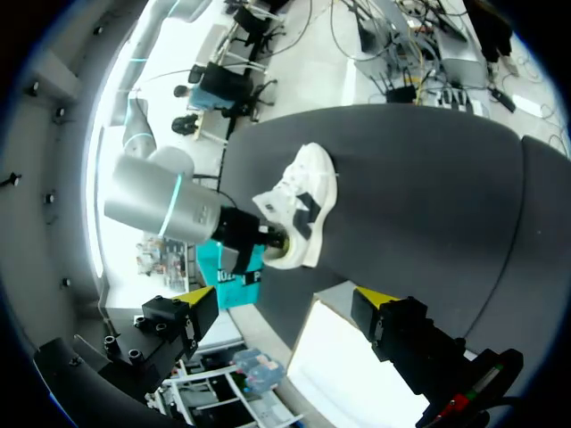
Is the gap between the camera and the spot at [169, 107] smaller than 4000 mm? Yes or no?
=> yes
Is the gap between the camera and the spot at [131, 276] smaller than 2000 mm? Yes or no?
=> no
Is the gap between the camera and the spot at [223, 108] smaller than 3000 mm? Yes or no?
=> yes
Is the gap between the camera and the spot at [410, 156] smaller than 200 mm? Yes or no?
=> no
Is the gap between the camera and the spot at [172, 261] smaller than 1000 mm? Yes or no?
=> no
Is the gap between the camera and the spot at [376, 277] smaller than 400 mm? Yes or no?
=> yes
